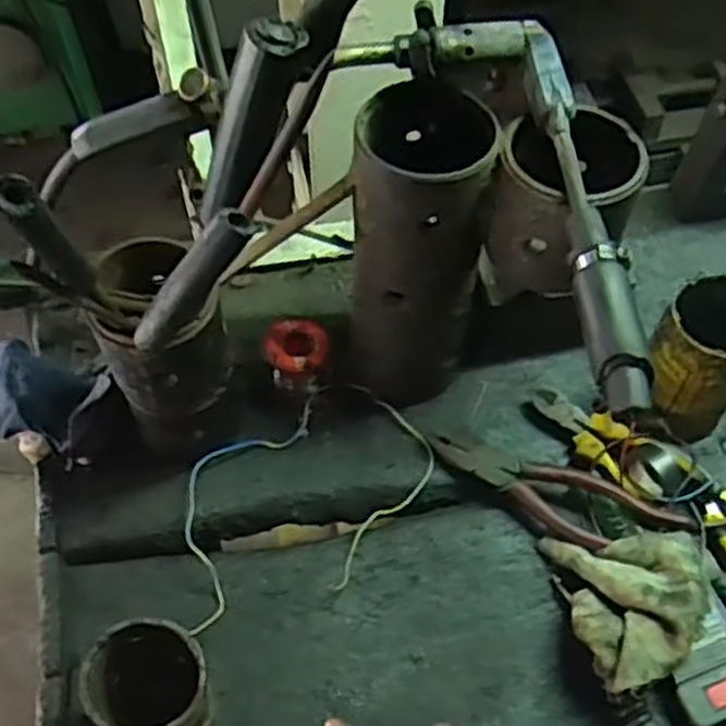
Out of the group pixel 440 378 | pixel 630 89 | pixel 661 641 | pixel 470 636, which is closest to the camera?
pixel 661 641

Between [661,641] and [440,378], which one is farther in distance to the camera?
[440,378]

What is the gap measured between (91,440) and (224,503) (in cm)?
11.3

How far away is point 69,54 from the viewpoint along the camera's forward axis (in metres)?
2.049

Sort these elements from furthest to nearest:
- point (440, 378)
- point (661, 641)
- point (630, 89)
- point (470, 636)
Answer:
point (630, 89)
point (440, 378)
point (470, 636)
point (661, 641)

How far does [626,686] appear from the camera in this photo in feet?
1.694

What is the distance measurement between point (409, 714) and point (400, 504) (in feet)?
0.533

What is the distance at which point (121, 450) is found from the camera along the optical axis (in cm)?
65.9

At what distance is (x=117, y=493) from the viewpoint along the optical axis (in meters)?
0.640

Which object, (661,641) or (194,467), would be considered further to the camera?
(194,467)

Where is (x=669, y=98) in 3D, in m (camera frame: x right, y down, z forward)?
(0.396, -0.334, 1.116)

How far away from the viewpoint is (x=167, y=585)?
2.025 ft

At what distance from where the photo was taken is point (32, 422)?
2.067ft

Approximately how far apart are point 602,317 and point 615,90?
777 mm

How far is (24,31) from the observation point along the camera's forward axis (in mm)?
2005

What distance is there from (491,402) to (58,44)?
5.685 feet

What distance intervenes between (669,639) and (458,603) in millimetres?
147

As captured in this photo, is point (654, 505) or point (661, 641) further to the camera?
point (654, 505)

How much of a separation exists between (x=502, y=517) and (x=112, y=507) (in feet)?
0.975

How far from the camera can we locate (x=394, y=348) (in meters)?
0.639

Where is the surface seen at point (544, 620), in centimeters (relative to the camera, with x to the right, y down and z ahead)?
(13.5, 19.1, 59.7)

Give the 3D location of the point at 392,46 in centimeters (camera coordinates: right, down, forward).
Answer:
(1.9, -18.8, 53.4)

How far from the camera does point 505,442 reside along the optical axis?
2.198 feet
